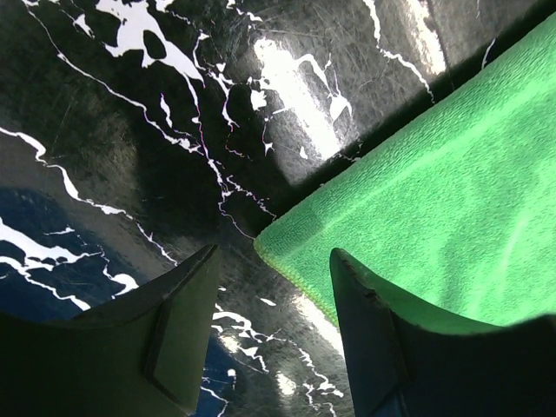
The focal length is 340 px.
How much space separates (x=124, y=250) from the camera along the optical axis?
0.154 m

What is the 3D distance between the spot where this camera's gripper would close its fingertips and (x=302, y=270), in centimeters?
2.8

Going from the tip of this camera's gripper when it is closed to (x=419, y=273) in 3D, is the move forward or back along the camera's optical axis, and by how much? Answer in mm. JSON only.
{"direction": "forward", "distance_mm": 39}

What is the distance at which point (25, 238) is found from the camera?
0.464ft

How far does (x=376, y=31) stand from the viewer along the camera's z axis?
131 millimetres

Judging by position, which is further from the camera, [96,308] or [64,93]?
[64,93]

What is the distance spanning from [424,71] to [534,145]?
0.229 ft

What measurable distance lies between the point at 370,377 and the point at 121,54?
0.129m

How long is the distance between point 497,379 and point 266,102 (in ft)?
0.388

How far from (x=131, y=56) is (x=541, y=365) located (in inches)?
5.32

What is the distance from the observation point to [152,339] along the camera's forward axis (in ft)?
0.241

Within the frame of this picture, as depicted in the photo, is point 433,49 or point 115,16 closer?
point 115,16

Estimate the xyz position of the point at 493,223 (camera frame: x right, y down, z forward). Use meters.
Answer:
(0.115, 0.006, 0.181)

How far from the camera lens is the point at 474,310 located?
0.697 feet

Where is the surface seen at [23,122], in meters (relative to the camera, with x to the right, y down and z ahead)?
(-0.093, -0.032, 0.121)

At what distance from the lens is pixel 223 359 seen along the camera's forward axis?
20.2cm

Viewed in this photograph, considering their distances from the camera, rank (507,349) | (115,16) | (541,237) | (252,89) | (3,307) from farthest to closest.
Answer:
(541,237) → (3,307) → (252,89) → (115,16) → (507,349)

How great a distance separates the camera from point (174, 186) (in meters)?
0.144

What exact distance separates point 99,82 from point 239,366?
0.560ft

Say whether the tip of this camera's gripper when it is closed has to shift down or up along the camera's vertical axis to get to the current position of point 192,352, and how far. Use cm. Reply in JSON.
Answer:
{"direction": "down", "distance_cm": 2.5}

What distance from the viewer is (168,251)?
0.521 feet

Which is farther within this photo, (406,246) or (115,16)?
(406,246)

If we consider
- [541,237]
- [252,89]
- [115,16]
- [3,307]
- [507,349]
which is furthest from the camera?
[541,237]

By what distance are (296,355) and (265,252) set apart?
0.295 ft

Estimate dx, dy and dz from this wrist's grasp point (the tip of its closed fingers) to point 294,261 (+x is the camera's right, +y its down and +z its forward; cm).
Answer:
(0.9, 0.5, 1.7)

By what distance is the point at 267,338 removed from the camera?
20.1cm

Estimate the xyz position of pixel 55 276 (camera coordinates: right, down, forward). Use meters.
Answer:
(-0.102, 0.030, 0.153)
